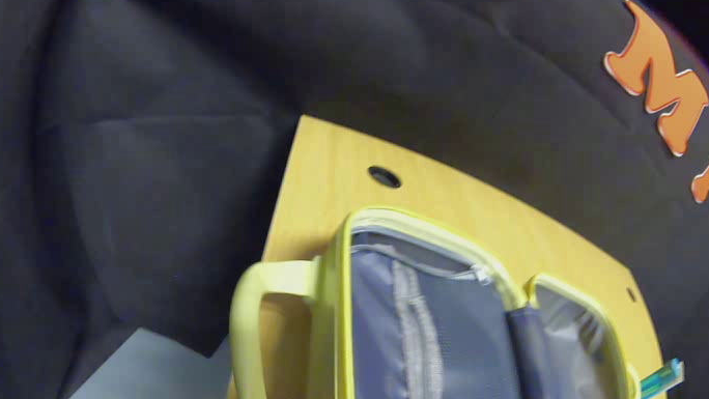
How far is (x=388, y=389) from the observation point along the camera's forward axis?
0.202m

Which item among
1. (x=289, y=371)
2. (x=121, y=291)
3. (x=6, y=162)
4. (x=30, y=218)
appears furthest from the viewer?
(x=121, y=291)

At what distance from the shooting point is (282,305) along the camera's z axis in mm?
244

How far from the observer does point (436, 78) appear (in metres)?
0.519

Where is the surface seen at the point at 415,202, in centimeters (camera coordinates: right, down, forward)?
(9.2, 0.3, 49.9)

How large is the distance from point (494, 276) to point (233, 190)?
478 millimetres

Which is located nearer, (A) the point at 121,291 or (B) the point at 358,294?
(B) the point at 358,294

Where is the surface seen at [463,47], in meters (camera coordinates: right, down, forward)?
(0.191, -0.284, 0.468)

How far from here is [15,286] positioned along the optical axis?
1.211ft

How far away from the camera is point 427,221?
0.321 meters

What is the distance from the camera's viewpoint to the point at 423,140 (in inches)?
24.61

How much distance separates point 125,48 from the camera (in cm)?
37.4

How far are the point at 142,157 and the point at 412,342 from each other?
519 millimetres

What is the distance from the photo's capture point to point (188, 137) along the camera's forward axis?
0.503 meters

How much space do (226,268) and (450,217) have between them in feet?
1.664

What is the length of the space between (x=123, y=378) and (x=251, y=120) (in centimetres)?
82.5

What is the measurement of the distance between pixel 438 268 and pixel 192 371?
0.822 meters

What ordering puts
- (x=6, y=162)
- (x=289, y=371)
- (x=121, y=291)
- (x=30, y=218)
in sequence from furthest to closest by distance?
(x=121, y=291) → (x=30, y=218) → (x=6, y=162) → (x=289, y=371)

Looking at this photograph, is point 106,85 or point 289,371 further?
point 106,85

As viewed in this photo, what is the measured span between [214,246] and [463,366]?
1.880ft

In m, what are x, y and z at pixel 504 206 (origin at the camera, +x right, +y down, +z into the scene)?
(0.320, 0.002, 0.658)

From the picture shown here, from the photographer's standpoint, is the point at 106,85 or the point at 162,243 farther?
the point at 162,243

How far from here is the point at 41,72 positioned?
0.310 m
